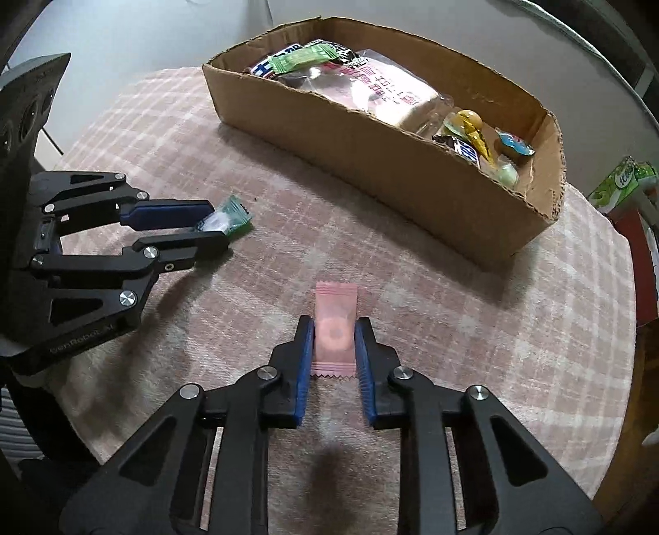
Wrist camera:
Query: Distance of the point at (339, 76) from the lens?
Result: 14.3 centimeters
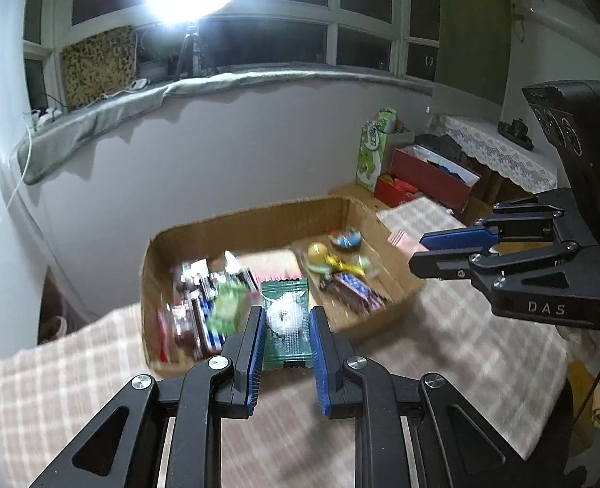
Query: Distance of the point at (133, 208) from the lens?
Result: 55.3 centimeters
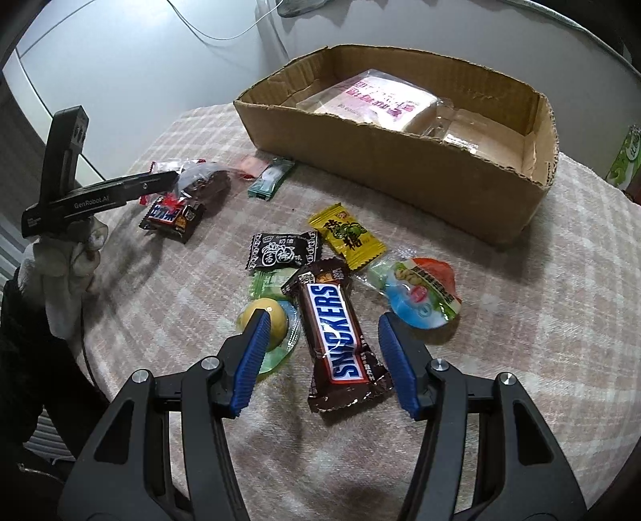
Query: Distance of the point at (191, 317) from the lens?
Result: 15.7 centimeters
